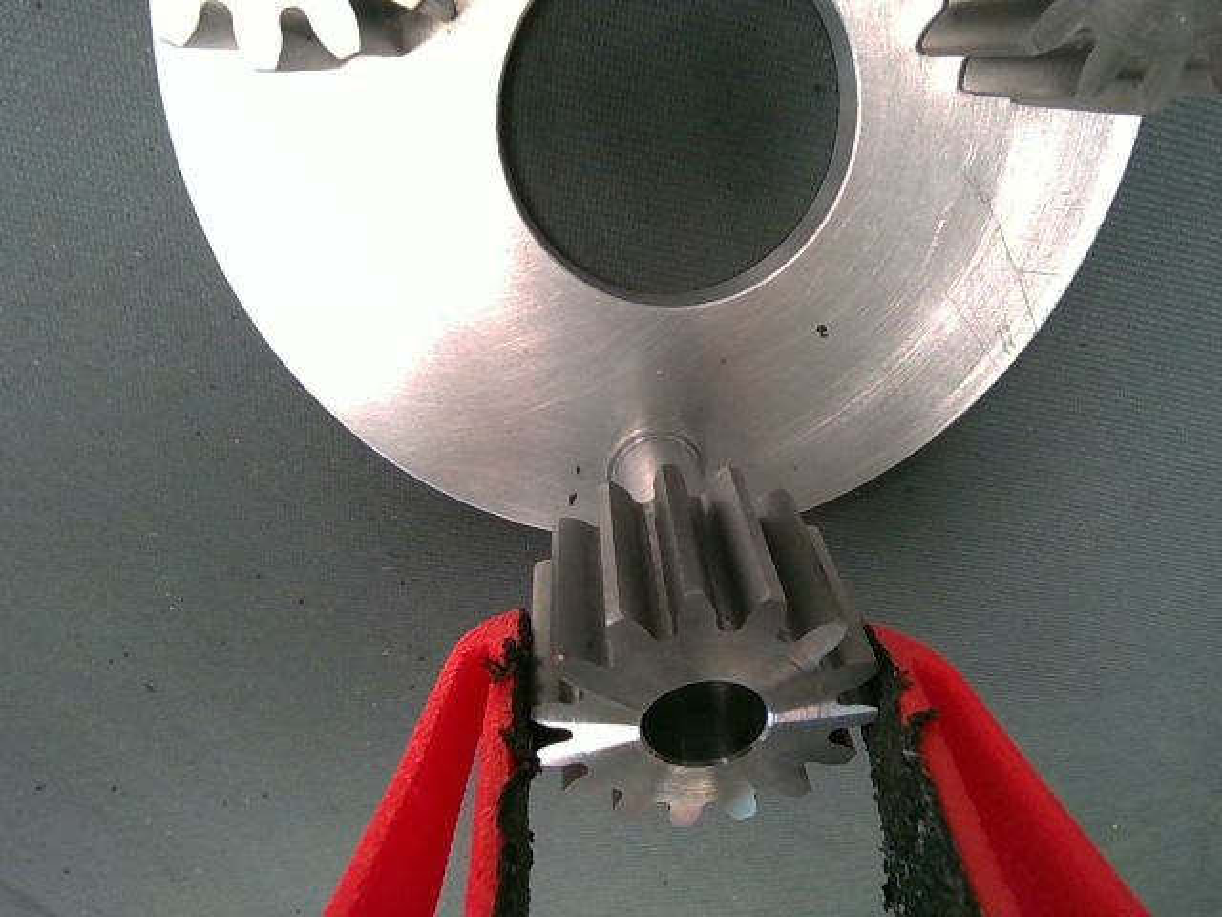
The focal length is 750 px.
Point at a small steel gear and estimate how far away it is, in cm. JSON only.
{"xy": [690, 660], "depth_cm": 8.0}
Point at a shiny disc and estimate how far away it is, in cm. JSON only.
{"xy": [422, 287], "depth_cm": 10.9}
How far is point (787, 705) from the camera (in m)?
0.085
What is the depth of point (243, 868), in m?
0.173
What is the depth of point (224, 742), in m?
0.155
